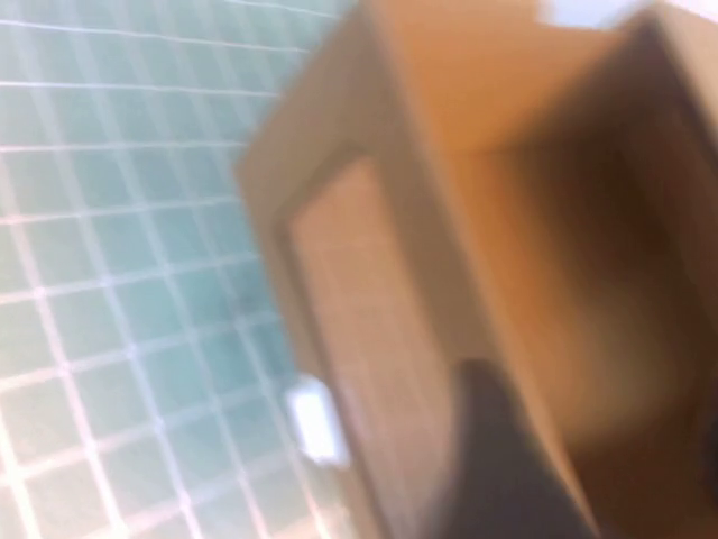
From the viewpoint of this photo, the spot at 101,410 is 14.9 in away.
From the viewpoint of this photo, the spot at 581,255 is 16.6 in away.
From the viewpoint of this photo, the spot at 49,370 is 14.6 in away.
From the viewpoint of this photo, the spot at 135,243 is 17.0 in away.
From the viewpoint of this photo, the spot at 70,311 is 15.4 in away.
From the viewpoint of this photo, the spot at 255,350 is 17.9 in away.
